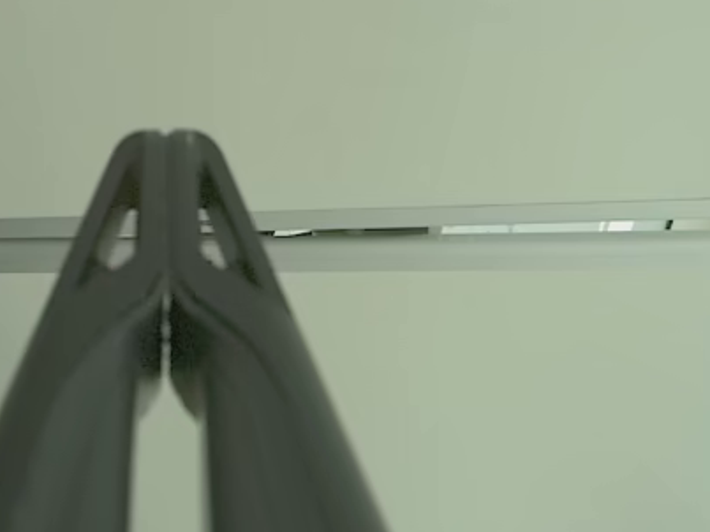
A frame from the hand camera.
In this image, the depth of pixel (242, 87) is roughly 80 cm.
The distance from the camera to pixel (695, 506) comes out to 131 cm.
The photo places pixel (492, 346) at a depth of 107 cm.
